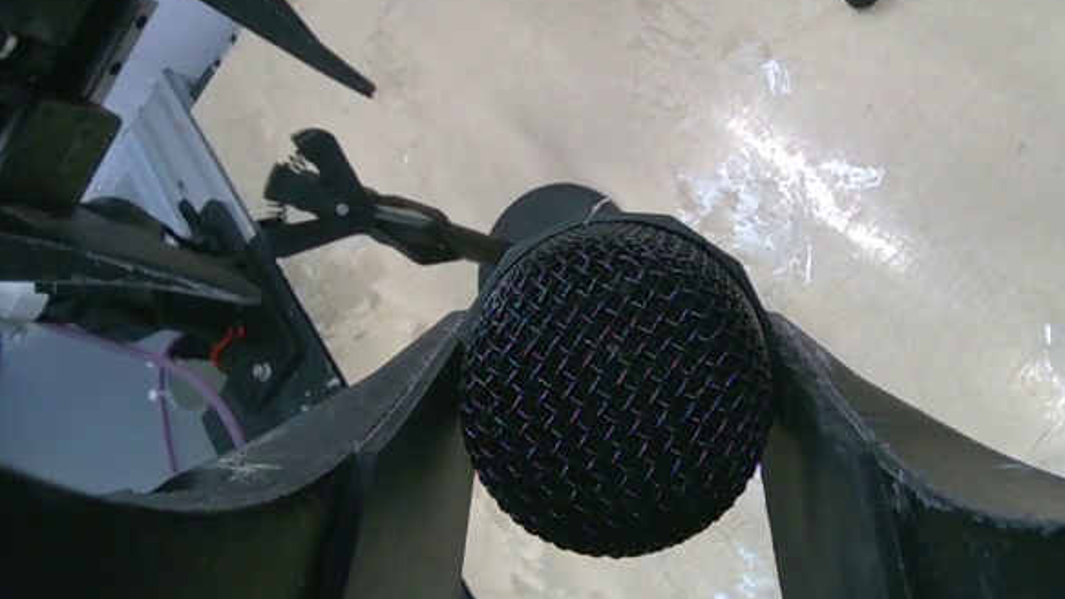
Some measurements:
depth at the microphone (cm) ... 11.0
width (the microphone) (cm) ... 4.4
